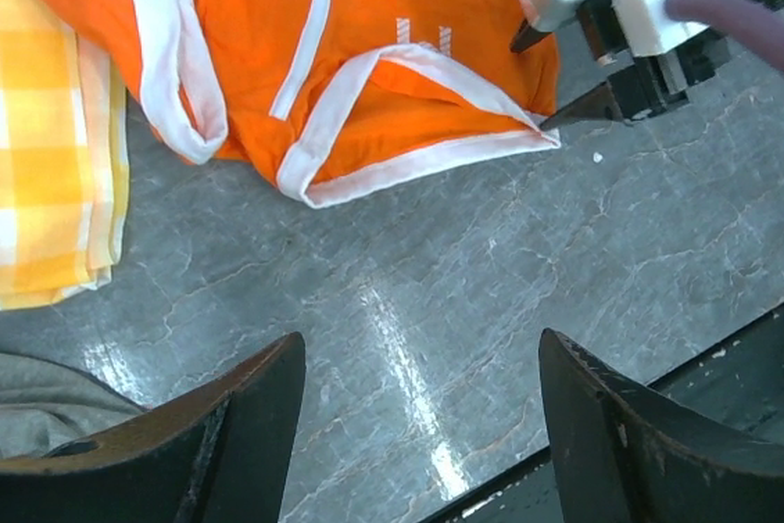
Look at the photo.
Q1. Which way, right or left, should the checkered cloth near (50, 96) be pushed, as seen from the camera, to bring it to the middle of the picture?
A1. right

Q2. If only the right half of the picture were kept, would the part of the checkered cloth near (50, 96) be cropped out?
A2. yes

